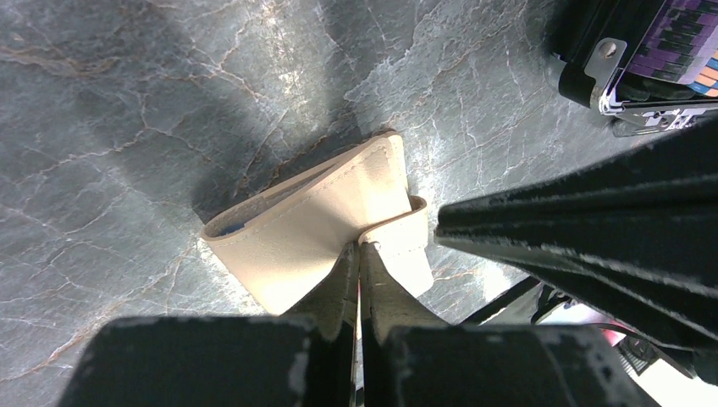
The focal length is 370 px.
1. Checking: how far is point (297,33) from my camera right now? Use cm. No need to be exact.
10 centimeters
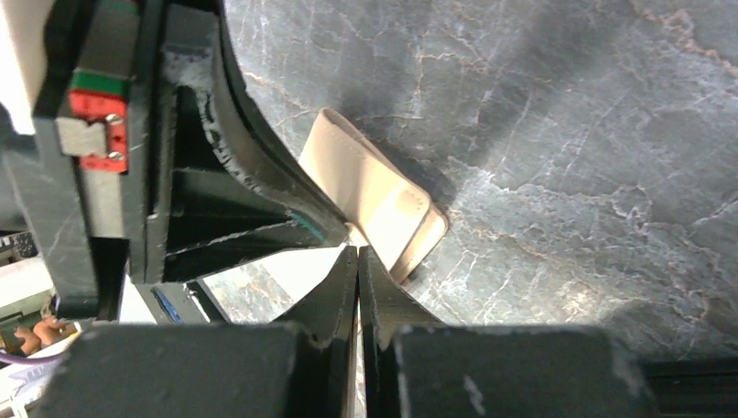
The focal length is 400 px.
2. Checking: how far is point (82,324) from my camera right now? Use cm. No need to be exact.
12 centimeters
